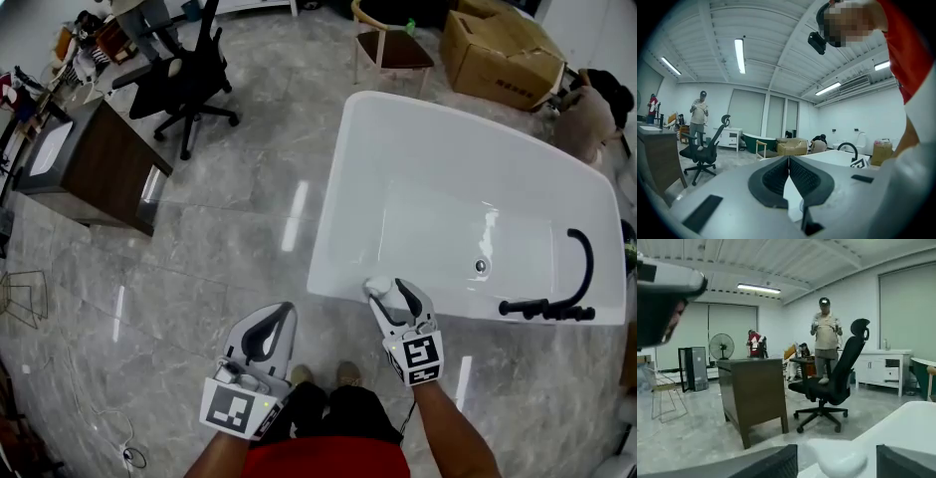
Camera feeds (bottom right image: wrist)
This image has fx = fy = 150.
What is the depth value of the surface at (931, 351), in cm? 205.6
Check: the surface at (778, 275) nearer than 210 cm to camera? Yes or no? No
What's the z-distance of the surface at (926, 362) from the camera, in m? 1.749
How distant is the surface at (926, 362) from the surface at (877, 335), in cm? 140.6
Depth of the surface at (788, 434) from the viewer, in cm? 155.2
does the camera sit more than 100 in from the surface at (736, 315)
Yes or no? Yes
